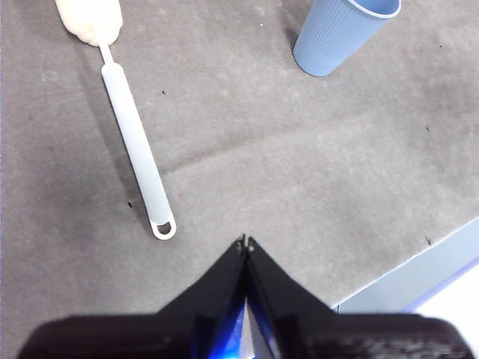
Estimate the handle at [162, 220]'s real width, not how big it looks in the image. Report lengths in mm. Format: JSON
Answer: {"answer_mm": 18}
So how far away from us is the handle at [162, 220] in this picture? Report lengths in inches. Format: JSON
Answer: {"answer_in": 11.1}
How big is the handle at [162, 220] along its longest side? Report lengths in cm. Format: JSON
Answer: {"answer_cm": 16.7}
